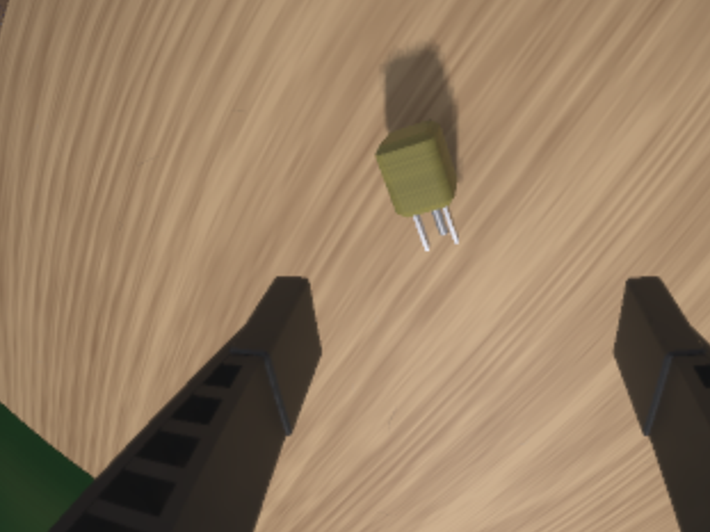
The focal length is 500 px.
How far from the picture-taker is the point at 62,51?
0.231 meters

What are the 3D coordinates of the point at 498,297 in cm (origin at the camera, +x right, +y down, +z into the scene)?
(6.9, 1.6, 23.5)

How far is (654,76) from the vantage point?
171 mm

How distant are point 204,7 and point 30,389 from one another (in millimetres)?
366

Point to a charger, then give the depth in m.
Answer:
(418,176), 0.184 m

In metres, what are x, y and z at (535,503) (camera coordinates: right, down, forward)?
(0.115, 0.167, 0.303)

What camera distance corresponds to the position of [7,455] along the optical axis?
45.2 centimetres

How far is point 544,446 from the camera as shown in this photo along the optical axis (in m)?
0.275

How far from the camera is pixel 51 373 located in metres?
0.360

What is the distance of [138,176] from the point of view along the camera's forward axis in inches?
9.94

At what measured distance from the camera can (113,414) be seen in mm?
359

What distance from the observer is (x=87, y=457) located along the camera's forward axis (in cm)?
40.9
